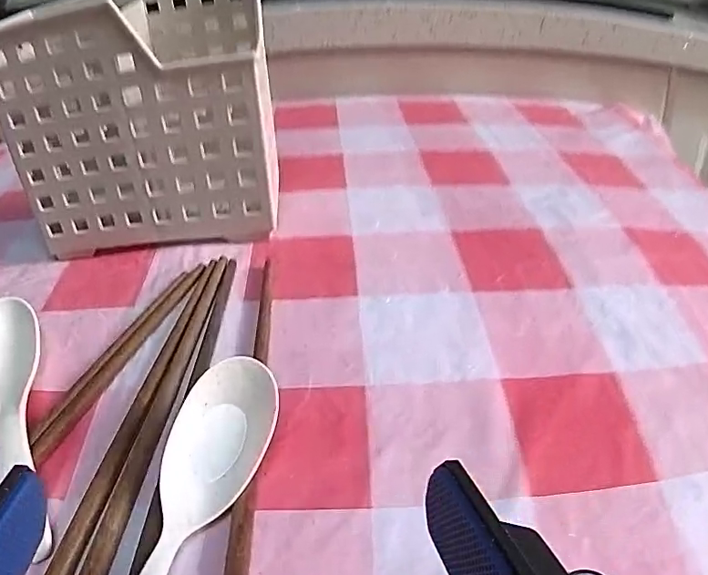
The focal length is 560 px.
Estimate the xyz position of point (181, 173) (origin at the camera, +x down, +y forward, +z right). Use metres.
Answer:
(-0.061, 0.281, -0.088)

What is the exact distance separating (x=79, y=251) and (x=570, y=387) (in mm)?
272

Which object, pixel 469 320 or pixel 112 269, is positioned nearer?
pixel 469 320

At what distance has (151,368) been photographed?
0.741 feet

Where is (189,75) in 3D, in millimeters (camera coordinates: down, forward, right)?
(-104, 250, -75)

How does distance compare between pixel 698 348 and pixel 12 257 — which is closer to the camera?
pixel 698 348

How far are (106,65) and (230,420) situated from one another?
7.08 inches

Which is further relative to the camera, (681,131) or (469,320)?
(681,131)

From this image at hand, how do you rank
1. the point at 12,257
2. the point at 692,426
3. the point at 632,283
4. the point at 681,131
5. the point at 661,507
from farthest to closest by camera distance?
the point at 681,131, the point at 12,257, the point at 632,283, the point at 692,426, the point at 661,507

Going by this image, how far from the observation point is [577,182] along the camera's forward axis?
0.372 m

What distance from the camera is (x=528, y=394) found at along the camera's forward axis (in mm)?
219

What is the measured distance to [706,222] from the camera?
33.4 cm

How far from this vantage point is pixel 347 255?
0.985ft

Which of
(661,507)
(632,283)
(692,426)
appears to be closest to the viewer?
(661,507)

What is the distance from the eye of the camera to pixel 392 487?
18.6 cm

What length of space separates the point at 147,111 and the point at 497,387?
207 millimetres

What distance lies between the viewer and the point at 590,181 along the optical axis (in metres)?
0.374

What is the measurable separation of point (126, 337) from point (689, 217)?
36.0 centimetres

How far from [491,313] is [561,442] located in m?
0.078

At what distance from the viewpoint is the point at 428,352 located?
0.239 meters

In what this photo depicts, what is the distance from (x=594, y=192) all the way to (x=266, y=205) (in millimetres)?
224

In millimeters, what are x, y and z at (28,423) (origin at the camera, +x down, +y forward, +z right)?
(57, 205, -136)

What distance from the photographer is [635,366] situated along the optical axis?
0.756 feet
